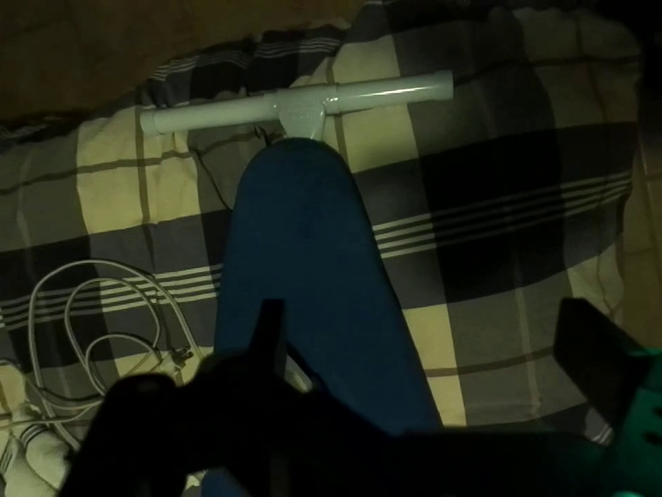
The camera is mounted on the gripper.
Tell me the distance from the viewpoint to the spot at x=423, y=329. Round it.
The spot at x=423, y=329 is at a depth of 55 centimetres.
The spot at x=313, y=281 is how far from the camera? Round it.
The distance from the camera to the spot at x=313, y=281 is 54 centimetres.
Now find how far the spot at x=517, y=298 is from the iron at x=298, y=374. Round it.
From the iron at x=298, y=374 to the spot at x=517, y=298 it is 25 centimetres.
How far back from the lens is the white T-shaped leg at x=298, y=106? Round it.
Measured from the camera, the white T-shaped leg at x=298, y=106 is 54 centimetres away.
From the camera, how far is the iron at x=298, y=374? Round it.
The camera sees the iron at x=298, y=374 at a depth of 56 centimetres.
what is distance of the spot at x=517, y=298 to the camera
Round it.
In camera coordinates, the spot at x=517, y=298 has a depth of 53 centimetres.
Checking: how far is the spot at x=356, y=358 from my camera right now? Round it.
The spot at x=356, y=358 sits 56 centimetres from the camera.
